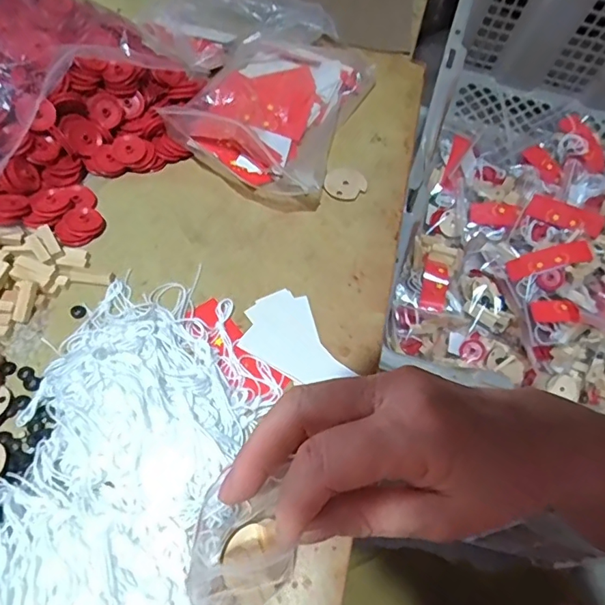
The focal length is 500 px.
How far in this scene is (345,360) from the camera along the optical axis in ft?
1.194

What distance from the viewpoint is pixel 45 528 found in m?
0.267

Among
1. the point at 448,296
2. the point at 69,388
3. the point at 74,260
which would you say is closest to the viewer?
the point at 69,388

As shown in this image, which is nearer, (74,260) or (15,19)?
(74,260)

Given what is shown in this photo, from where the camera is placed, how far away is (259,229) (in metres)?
0.427

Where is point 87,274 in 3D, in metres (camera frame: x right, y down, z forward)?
(-0.165, -0.022, 0.384)

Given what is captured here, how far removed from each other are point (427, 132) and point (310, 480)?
41.1 cm

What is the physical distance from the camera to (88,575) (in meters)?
0.256

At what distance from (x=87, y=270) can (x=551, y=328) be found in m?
0.480

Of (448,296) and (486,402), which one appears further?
(448,296)

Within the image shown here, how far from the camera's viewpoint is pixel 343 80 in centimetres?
50.8

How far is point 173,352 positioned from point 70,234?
147mm

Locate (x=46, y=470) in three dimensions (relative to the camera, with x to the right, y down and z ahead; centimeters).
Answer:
(-15.0, 9.8, 29.4)

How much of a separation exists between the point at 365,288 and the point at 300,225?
0.083m

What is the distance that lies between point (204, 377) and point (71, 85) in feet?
0.963

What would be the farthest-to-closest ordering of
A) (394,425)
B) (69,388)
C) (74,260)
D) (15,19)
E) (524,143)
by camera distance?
(524,143) > (15,19) > (74,260) > (69,388) > (394,425)

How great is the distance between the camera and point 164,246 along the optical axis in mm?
412

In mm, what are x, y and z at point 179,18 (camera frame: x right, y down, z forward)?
(-124, -288, 508)

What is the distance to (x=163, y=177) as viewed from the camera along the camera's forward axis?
45.5 centimetres

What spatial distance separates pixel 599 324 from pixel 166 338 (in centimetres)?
47.5

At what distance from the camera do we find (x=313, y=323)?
382 millimetres

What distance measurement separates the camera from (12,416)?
0.326 meters
